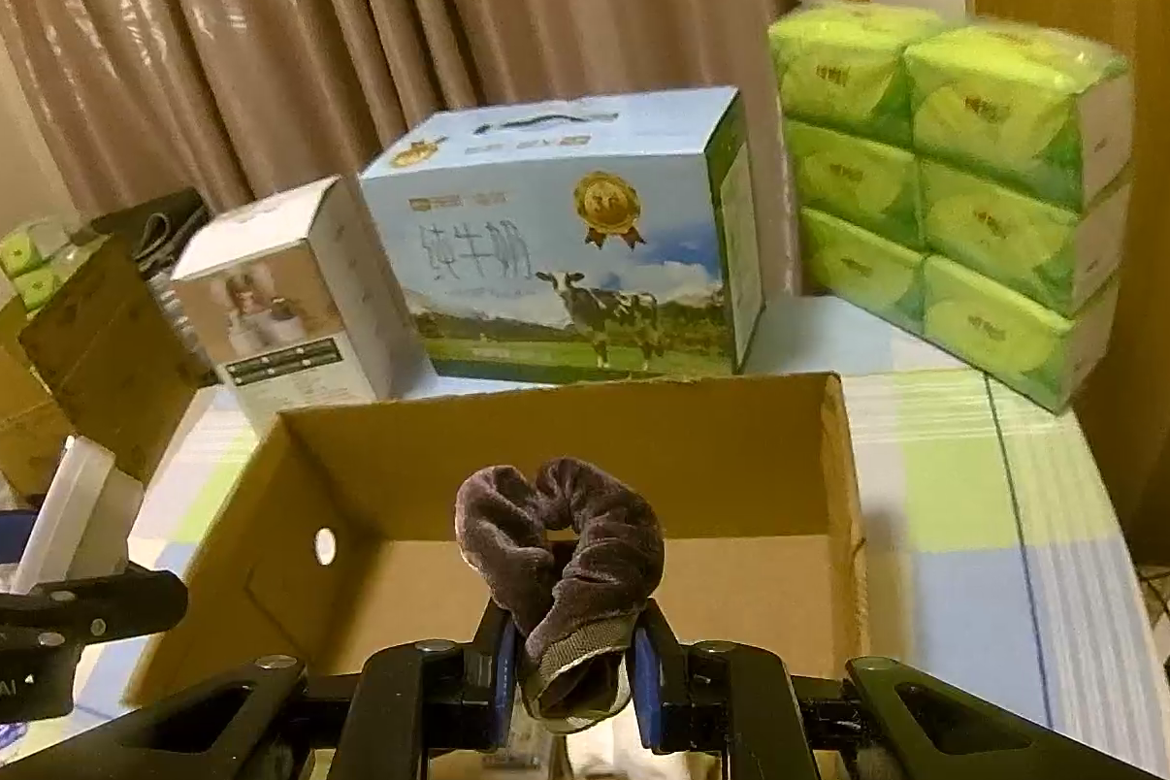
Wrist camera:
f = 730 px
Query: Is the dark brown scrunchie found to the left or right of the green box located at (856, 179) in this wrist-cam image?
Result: left
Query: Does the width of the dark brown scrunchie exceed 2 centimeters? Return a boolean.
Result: True
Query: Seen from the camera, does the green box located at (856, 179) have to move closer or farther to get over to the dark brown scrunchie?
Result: closer
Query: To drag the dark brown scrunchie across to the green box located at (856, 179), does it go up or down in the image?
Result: up
